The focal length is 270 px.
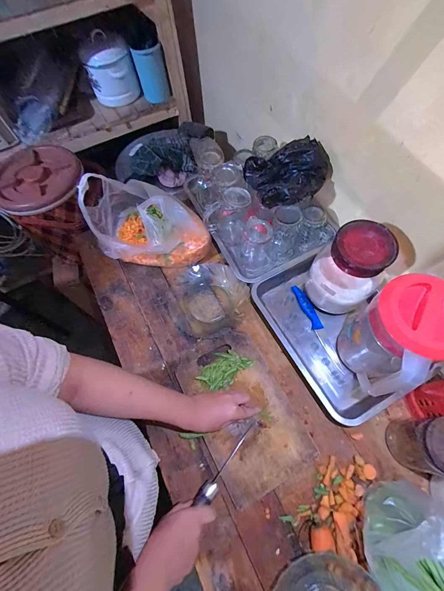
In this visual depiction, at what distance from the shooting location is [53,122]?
896 millimetres

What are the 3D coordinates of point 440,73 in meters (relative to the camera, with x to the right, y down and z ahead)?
(0.296, -0.301, 0.366)

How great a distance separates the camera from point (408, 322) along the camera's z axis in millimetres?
376

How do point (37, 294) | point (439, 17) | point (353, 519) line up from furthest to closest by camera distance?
1. point (37, 294)
2. point (353, 519)
3. point (439, 17)

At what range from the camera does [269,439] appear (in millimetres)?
508

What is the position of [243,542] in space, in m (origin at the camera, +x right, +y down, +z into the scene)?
(0.036, 0.419, 0.458)

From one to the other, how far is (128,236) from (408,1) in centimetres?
62.1

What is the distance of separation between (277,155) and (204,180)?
0.621 ft

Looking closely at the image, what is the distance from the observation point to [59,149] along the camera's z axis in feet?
2.75

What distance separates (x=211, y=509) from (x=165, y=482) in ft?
0.33

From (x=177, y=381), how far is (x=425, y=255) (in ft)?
1.75

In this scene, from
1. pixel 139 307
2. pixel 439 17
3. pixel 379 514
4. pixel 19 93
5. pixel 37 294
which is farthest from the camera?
pixel 37 294

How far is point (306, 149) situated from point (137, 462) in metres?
0.65

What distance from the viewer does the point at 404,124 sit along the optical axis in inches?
17.41

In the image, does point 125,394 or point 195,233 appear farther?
point 195,233

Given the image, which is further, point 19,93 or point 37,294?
point 37,294

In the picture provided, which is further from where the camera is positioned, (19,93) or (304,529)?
(19,93)

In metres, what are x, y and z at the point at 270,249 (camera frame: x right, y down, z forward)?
(0.115, -0.109, 0.635)

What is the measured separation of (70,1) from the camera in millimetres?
691

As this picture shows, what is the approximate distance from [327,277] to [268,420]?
31.5 centimetres

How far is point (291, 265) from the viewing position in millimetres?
644

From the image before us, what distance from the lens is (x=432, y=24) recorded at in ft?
1.14

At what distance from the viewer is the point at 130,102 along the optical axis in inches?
41.00
